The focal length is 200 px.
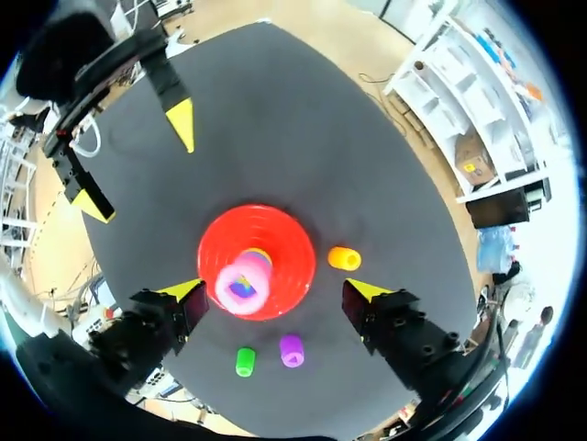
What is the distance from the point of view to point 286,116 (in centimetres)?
30.9

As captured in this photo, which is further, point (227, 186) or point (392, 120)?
point (392, 120)

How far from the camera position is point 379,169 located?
30.8cm

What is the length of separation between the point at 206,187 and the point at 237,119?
0.130m

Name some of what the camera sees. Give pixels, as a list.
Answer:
- pink cylinder (243, 288)

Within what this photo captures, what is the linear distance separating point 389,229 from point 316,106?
256 millimetres

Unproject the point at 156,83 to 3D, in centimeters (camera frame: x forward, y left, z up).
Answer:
(9.1, 8.8, 9.3)

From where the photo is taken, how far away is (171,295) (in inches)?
3.02

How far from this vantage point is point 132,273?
263mm

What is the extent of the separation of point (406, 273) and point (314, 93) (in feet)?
1.246

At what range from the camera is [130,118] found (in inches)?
11.55

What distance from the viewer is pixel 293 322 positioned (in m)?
0.271

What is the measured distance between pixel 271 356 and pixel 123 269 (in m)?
0.310

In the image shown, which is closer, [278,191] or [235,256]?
[235,256]

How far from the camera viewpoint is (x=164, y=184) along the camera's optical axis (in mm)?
284

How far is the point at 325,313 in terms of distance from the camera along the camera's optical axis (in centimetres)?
27.6

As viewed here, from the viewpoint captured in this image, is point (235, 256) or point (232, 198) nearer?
point (235, 256)

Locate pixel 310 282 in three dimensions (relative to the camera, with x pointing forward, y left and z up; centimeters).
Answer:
(26.3, -4.1, -9.7)
